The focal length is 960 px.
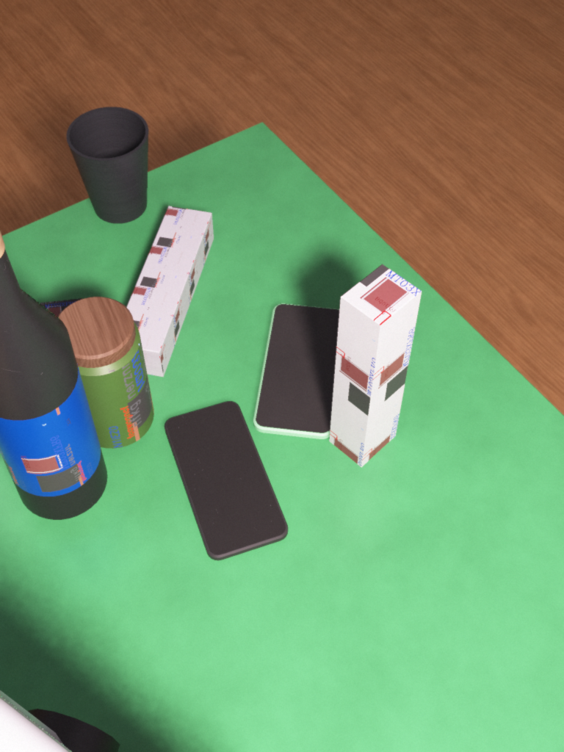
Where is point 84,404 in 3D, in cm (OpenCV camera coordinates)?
(-15.0, 2.1, 73.1)

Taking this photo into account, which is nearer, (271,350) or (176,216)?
(271,350)

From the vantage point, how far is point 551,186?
2.374 meters

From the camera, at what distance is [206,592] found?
0.767 meters

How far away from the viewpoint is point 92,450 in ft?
2.519

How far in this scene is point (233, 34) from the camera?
2.743 m

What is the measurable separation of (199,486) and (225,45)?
2.159 metres

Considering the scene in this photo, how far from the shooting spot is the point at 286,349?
35.48 inches

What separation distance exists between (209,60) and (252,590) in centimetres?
217.8

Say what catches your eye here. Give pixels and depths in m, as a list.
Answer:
- box (371, 362): 0.717 m

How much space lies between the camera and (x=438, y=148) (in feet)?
8.058

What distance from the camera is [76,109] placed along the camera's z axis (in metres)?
2.543

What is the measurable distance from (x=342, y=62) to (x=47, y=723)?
93.59 inches

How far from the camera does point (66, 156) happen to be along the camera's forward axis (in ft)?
7.986

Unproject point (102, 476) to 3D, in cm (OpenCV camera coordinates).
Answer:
(-15.1, 8.4, 80.8)

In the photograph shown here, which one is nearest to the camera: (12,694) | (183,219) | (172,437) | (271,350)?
(12,694)

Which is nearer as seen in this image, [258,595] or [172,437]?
[258,595]

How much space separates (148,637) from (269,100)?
2.052 metres
